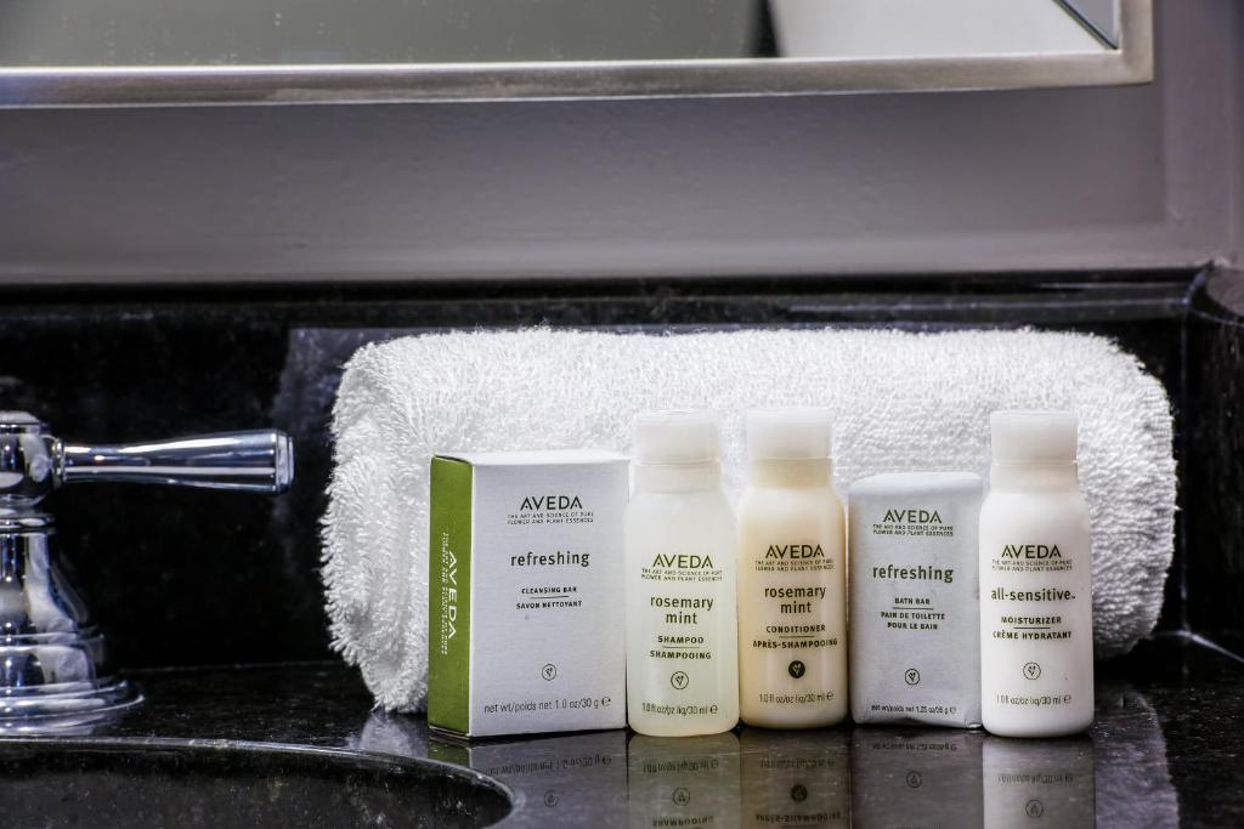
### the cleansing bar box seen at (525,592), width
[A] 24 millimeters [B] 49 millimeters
[B]

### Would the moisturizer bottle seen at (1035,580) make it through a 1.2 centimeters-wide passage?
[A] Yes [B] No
[B]

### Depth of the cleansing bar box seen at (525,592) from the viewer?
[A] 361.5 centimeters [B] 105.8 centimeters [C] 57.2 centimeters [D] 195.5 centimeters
[C]

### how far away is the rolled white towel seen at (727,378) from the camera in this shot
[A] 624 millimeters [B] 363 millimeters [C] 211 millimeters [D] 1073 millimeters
[A]

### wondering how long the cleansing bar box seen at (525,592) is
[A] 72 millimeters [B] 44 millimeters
[A]

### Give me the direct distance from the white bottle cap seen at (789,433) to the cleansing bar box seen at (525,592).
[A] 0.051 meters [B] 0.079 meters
[B]

